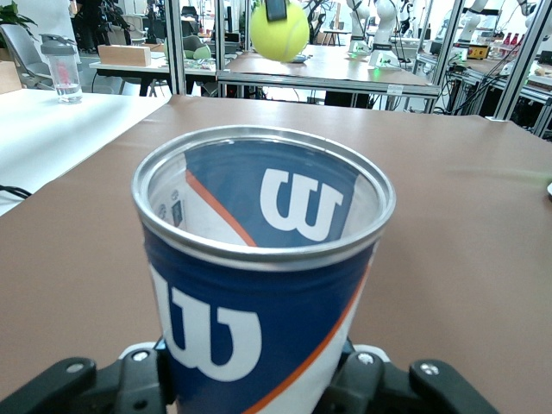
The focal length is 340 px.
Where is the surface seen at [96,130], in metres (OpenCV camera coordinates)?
(-0.464, -0.204, 0.844)

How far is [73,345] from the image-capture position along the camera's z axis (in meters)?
0.307

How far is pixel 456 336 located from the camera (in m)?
0.340

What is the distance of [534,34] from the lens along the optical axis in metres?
1.083

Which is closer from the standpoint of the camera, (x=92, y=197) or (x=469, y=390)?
(x=469, y=390)

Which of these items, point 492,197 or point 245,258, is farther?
point 492,197

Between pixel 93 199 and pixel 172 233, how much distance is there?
539 millimetres

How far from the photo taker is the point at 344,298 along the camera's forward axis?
0.296ft

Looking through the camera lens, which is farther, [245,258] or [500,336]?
[500,336]

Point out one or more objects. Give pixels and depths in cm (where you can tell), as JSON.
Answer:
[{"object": "can", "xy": [260, 285], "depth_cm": 7.8}, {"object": "held ball", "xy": [280, 29]}]

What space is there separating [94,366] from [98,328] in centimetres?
24.8

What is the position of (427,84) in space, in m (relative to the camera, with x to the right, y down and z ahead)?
(0.769, -0.651, 1.718)

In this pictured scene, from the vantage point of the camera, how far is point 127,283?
0.381 metres

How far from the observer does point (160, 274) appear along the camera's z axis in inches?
3.49

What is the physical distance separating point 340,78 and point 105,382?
5.864 ft

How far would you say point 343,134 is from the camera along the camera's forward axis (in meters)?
0.921

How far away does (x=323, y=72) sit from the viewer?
71.46 inches

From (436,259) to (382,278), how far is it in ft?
0.316
